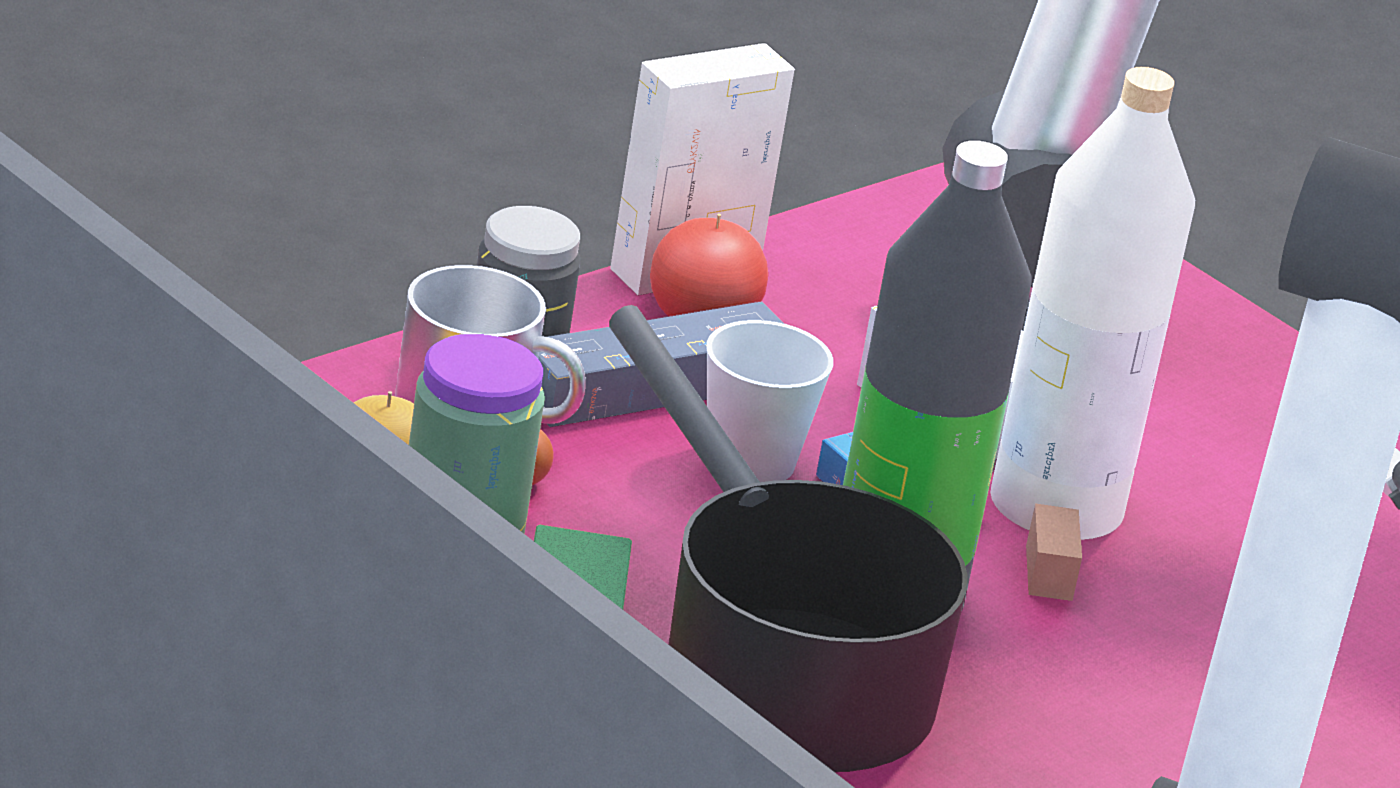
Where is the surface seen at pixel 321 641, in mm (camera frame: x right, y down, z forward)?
(-193, 126, 2332)

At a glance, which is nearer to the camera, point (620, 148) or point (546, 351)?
point (546, 351)

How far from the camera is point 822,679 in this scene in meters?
2.631

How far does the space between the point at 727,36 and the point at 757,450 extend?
202.4 centimetres

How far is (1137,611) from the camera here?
286.5 centimetres

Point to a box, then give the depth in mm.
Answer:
(700, 149), 3072 mm

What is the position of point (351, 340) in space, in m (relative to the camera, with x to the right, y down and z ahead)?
(-0.323, -0.050, 4.240)

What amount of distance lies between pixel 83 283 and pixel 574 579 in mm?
382

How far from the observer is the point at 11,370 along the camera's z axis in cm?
249.3

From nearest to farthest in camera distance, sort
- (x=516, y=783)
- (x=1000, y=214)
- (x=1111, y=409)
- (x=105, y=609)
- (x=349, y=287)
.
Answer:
(x=516, y=783) < (x=105, y=609) < (x=1000, y=214) < (x=1111, y=409) < (x=349, y=287)

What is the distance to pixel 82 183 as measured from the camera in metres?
4.418

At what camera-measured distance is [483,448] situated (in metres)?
2.723

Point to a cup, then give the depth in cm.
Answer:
(766, 391), 287.7 cm

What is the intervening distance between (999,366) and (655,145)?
42.1cm

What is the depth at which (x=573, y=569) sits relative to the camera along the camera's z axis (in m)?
2.749

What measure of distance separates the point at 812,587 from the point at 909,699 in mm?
152

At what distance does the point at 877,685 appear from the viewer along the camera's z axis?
264.2 cm

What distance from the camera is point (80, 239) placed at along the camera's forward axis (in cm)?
240.7

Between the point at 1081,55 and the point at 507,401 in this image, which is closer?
the point at 507,401
